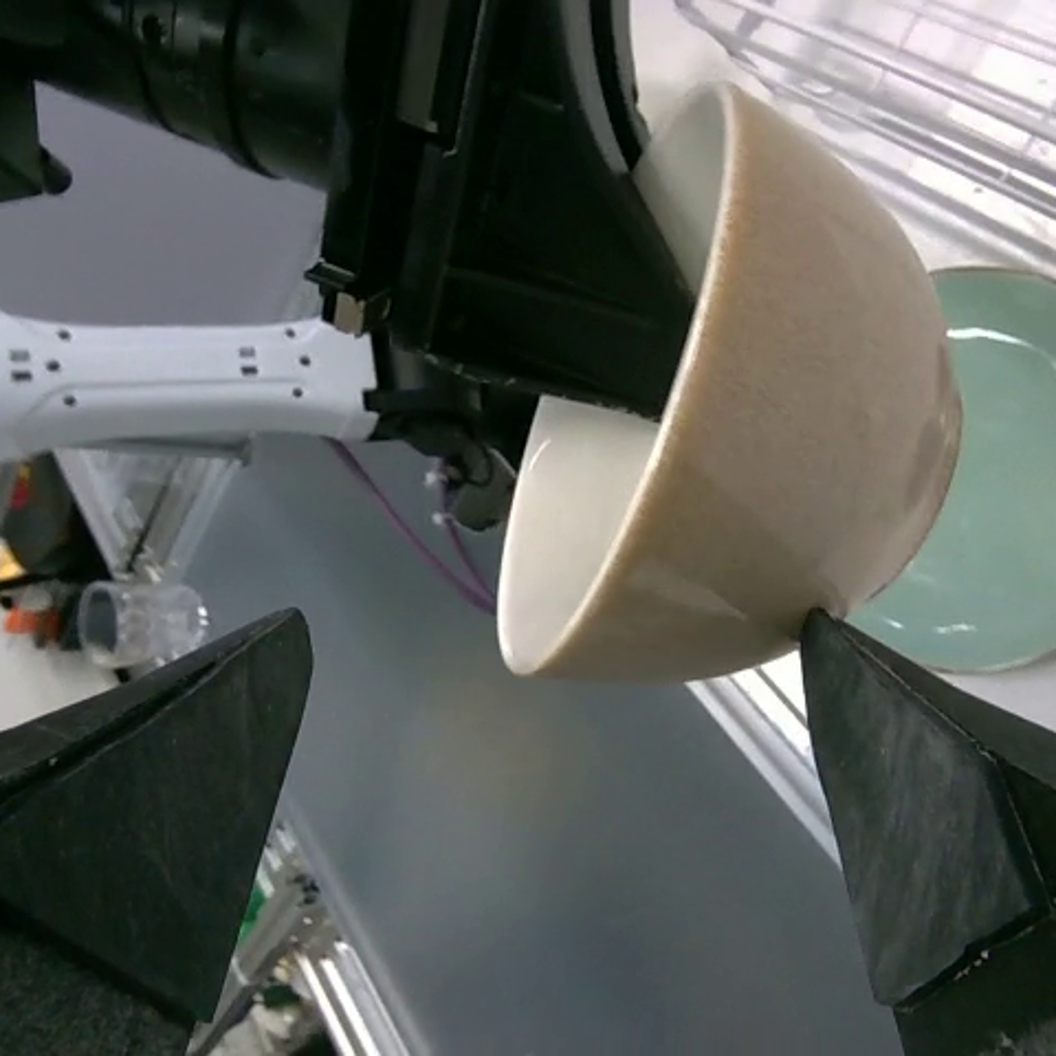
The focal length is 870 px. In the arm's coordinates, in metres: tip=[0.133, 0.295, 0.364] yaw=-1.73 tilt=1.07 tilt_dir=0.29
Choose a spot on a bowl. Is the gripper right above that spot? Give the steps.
Bowl: at (786, 375)
Going straight down, the gripper lands at: (1016, 584)
Error right in the image ≈ 0.045 m (measured parallel to the ground, though from here the point appears left of the landing spot)
Error up in the image ≈ 0.038 m
Image right, in the arm's axes = (cos(yaw), sin(yaw)) = (cos(-1.73), sin(-1.73)) = (-0.159, -0.987)
Image up, in the arm's axes = (-sin(yaw), cos(yaw)) = (0.987, -0.159)
Move = error right · image right + error up · image up = 0.045 · (-0.159, -0.987) + 0.038 · (0.987, -0.159) = (0.030, -0.050) m
New position = tip + move = (0.133, 0.295) + (0.030, -0.050) = (0.163, 0.245) m
Distance to move = √(0.030² + (-0.050)²) = 0.058 m
Lined up (within 0.02 m)? 0.058 ≥ 0.02, so no
